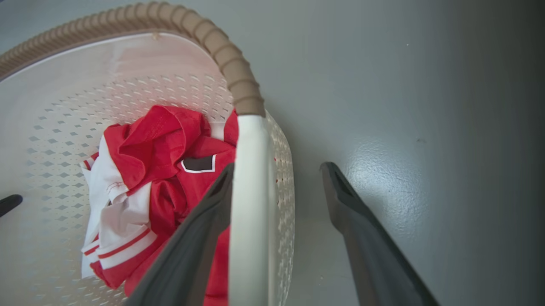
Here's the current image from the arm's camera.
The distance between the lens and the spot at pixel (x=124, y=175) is 17.1 centimetres.
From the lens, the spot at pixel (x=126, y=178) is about 17.1 centimetres away.
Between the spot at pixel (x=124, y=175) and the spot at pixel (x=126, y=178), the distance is 0.3 centimetres.
